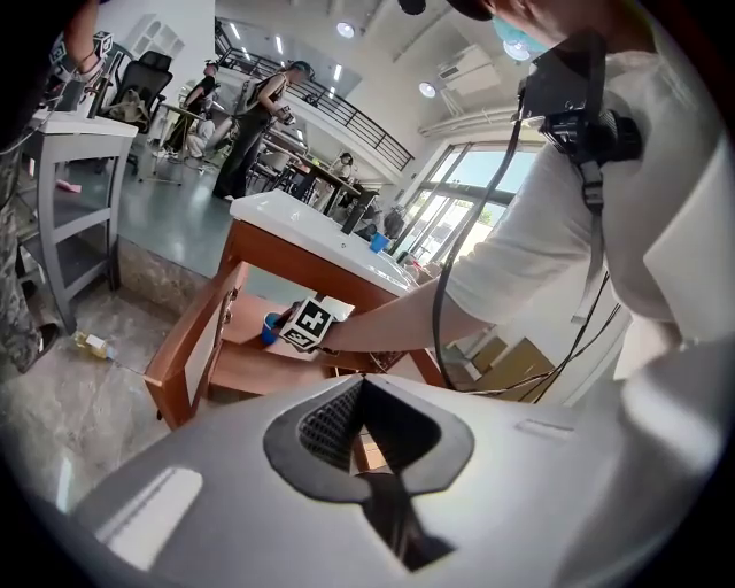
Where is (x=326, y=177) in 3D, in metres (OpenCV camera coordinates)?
(-0.362, -1.114, 1.501)

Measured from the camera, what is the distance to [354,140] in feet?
14.607

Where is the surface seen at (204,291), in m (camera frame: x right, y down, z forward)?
(-0.219, 0.000, 0.190)

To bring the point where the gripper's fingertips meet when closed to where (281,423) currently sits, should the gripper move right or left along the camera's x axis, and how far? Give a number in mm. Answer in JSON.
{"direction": "left", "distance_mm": 40}

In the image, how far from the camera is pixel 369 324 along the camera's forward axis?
30.7cm

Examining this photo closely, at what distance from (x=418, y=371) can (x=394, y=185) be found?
21.126 ft

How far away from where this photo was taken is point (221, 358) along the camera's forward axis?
0.558m

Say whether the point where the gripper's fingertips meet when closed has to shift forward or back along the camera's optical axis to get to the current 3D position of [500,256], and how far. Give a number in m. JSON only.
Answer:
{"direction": "forward", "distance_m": 0.088}

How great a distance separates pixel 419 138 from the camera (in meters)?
4.781

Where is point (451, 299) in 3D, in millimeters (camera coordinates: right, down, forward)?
(128, 12, 236)

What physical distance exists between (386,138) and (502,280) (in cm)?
674.8

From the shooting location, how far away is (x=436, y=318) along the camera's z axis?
24.5cm

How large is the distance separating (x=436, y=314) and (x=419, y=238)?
4320 mm

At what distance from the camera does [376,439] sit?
8.8cm

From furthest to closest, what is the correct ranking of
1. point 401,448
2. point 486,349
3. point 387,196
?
point 387,196 > point 486,349 > point 401,448

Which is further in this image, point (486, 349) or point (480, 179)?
point (480, 179)

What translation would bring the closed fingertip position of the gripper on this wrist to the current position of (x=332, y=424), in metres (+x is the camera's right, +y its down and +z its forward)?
(-0.024, 0.014, -0.035)

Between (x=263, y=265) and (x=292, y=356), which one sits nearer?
(x=263, y=265)

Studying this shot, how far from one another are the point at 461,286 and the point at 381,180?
6.860 m

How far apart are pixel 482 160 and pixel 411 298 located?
207.55 inches

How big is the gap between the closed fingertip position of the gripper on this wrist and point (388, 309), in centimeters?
18.9

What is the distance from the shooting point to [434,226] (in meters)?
3.903

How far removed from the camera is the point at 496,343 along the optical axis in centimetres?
184.9

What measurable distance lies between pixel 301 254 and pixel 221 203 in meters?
1.839

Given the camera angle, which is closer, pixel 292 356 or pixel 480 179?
pixel 292 356

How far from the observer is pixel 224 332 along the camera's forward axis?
40.1cm

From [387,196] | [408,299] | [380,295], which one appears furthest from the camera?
[387,196]
